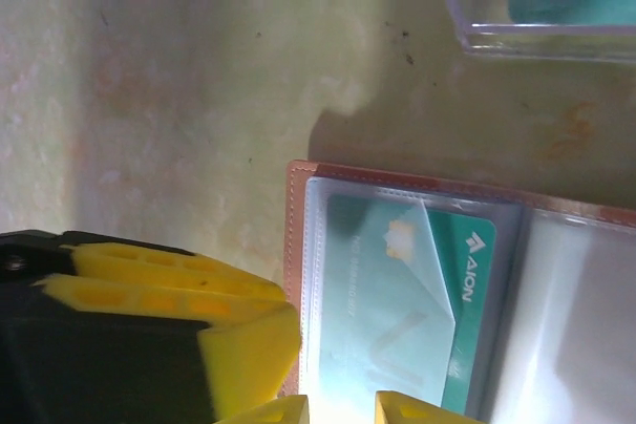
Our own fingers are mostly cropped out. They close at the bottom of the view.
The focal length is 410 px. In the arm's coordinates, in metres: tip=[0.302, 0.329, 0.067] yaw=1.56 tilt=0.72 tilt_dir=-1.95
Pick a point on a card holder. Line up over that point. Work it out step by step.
Card holder: pixel (297, 210)
Spot straight below the gripper: (421, 354)
Error right in the picture ≈ -0.061 m
Error up in the picture ≈ 0.040 m
Picture right, in the arm's axes = (cos(yaw), sin(yaw)) = (cos(1.56), sin(1.56)) = (0.011, 1.000)
Picture up, in the arm's axes = (-sin(yaw), cos(yaw)) = (-1.000, 0.011)
Move = error right × picture right + error up × picture up = -0.061 × (0.011, 1.000) + 0.040 × (-1.000, 0.011) = (-0.041, -0.061) m
Goal = tip + move = (0.302, 0.329) + (-0.041, -0.061) = (0.261, 0.268) m
Distance to move = √((-0.041)² + (-0.061)²) = 0.073 m
Already lined up (within 0.02 m)? 0.073 ≥ 0.02, so no
